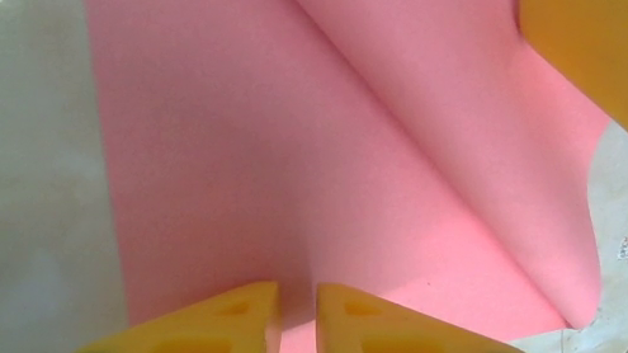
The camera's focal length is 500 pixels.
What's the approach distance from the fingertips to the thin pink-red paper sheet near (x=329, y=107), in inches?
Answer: 0.3 in
